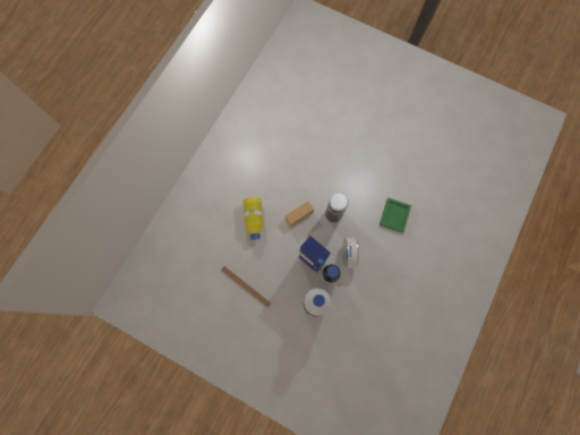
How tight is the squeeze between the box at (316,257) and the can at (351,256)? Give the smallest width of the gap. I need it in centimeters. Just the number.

5.2

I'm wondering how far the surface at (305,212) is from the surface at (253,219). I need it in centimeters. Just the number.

15.3

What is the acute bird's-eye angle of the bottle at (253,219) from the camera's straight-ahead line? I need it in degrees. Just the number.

8

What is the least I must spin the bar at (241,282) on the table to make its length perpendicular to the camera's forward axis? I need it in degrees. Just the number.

38

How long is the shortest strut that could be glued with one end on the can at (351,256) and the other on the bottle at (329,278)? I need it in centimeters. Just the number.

2.4

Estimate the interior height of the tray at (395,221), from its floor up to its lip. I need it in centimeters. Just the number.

1.0

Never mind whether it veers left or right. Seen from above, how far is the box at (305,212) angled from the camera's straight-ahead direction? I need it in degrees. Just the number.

54

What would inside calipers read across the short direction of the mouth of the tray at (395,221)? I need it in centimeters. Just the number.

5.8

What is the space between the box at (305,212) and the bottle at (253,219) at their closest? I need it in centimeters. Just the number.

6.4

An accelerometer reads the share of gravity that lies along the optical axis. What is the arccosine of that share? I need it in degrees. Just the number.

15

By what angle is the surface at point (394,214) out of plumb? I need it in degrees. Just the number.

90

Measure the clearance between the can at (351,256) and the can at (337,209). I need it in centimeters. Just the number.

5.9

